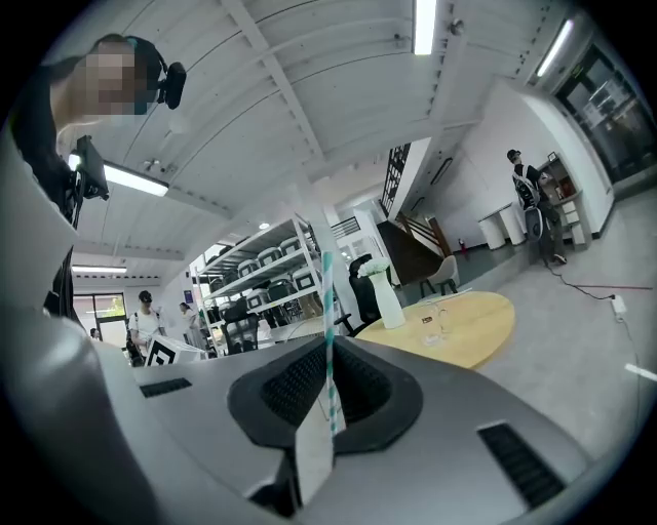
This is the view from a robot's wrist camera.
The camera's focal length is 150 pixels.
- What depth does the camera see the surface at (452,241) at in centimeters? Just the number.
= 441
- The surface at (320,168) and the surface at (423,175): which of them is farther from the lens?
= surface at (423,175)
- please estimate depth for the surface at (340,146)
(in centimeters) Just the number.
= 212
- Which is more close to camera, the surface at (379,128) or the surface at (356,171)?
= surface at (379,128)
